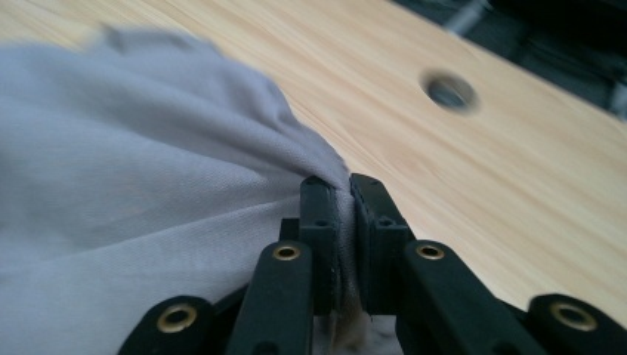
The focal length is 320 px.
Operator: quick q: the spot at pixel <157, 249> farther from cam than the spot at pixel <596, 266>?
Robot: no
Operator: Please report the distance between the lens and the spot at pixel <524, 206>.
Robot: roughly 23.1 cm
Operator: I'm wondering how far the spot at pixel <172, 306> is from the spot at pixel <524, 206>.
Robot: roughly 24.7 cm
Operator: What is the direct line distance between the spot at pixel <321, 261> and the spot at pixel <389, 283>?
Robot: roughly 1.8 cm
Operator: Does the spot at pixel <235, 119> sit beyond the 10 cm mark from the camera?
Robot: yes
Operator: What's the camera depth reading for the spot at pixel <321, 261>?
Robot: roughly 7.8 cm
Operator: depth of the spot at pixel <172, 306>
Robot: roughly 6.0 cm
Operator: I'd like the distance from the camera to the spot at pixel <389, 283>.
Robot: roughly 8.0 cm
